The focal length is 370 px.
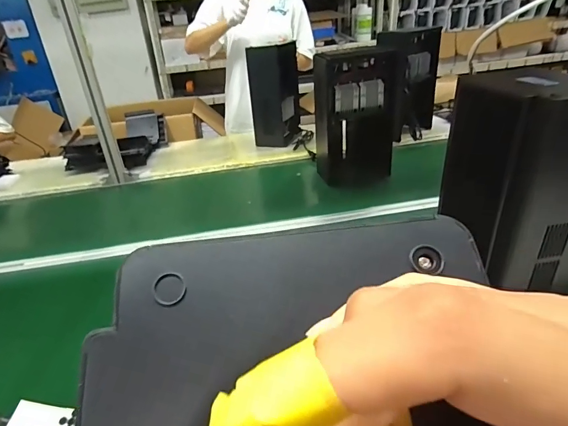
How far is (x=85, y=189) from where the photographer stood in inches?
48.12

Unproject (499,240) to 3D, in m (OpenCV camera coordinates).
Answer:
(0.315, 0.040, 0.564)

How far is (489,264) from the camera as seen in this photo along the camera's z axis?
0.588 m

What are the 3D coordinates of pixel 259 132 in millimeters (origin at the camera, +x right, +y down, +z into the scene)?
(-97, -308, 1412)

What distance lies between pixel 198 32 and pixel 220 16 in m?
0.159

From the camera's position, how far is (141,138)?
1.393 metres

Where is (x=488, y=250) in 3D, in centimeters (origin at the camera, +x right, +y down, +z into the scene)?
(31.0, 5.6, 58.3)

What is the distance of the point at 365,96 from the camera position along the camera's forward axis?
1.022m

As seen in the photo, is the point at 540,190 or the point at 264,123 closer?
the point at 540,190

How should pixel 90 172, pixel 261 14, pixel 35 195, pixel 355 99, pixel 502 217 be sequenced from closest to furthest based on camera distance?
pixel 502 217
pixel 355 99
pixel 35 195
pixel 90 172
pixel 261 14

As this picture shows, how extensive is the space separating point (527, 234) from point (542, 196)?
6.0cm

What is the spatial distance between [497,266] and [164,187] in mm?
1076

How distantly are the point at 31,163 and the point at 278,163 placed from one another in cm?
96.3

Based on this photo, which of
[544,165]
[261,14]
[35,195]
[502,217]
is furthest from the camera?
[261,14]

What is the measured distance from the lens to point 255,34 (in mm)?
1544

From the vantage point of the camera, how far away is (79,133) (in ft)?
4.993

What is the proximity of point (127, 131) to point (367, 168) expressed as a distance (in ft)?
3.245

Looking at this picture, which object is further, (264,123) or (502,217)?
(264,123)

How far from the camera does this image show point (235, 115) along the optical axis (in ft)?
5.301

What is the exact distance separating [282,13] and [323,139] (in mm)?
804

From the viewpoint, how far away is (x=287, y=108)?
1416mm

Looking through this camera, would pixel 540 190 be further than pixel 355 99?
No

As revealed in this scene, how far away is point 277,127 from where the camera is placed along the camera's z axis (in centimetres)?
137.8
